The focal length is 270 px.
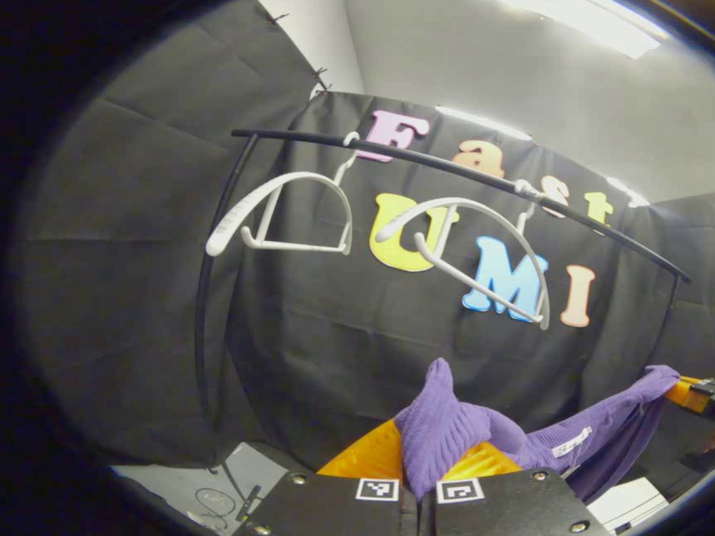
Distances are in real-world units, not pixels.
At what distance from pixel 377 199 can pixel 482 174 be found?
2.433 ft

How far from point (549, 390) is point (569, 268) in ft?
2.127

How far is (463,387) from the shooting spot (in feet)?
2.807

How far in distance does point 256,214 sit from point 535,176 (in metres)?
1.237

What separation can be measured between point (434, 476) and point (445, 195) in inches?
43.24

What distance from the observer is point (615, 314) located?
75.1cm

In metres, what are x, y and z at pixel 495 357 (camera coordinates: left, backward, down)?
(-0.521, -0.868, 0.397)

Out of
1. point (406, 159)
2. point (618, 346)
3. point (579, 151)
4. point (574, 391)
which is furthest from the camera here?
point (579, 151)

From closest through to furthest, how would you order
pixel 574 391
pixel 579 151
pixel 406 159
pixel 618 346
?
pixel 406 159 → pixel 618 346 → pixel 574 391 → pixel 579 151

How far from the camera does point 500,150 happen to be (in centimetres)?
100.2

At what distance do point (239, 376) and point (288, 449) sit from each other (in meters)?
0.429

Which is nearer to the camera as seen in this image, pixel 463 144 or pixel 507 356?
pixel 507 356

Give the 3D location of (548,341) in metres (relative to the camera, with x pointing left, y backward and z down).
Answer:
(-0.784, -0.859, 0.354)

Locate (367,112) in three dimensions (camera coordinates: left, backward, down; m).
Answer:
(-0.001, -1.080, -0.850)

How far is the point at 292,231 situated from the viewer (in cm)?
99.3

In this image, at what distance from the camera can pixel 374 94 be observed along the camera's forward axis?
8.148ft

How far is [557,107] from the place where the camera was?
146.7cm

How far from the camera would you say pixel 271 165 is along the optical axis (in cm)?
103.8

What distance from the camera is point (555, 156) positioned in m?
0.960

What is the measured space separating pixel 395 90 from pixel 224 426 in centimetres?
343.6

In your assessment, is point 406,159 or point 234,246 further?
point 234,246

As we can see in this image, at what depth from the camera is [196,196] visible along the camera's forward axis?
28.67 inches
